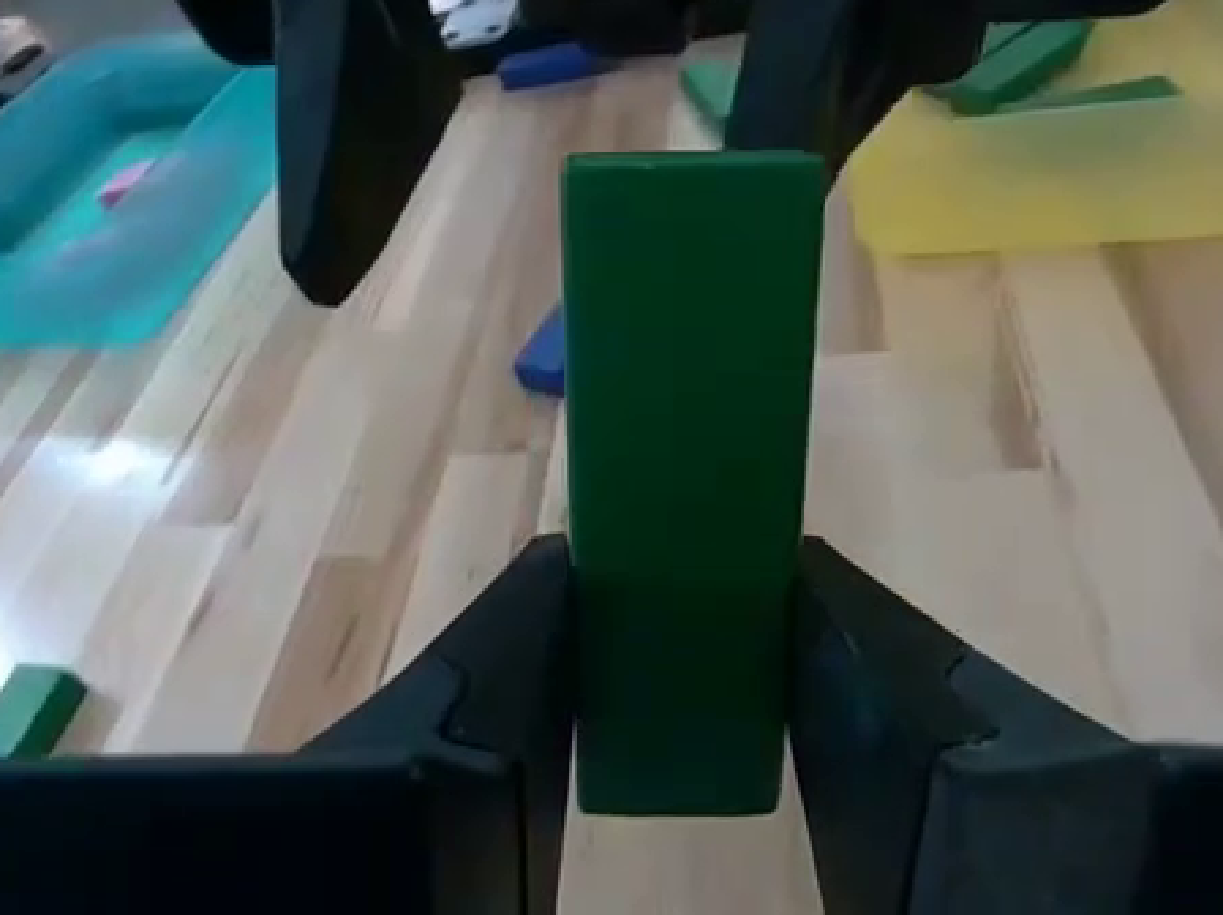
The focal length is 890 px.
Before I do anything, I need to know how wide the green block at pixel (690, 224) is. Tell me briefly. Approximately 0.024 m.
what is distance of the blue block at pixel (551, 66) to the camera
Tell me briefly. I'd estimate 0.568 m.
